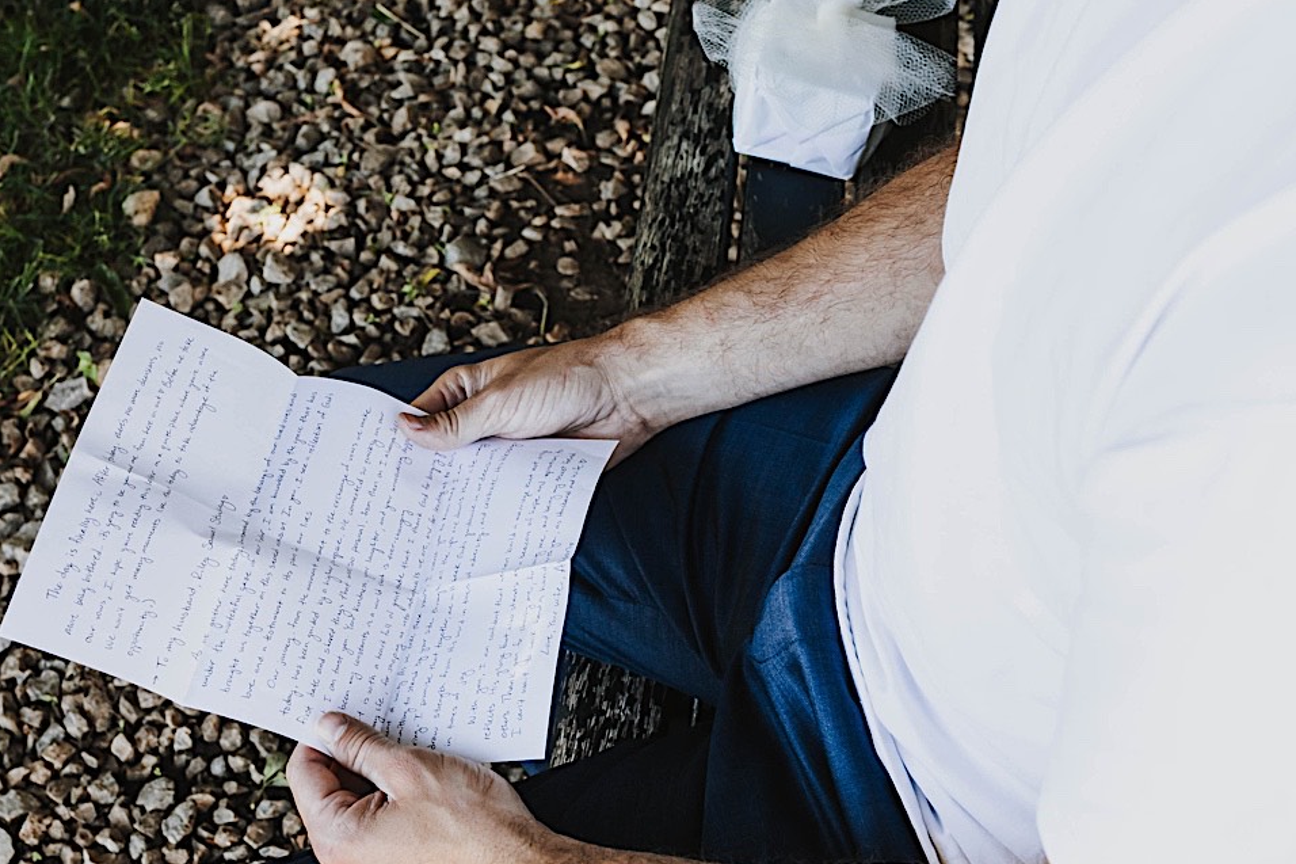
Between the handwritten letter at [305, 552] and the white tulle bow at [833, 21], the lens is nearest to the handwritten letter.
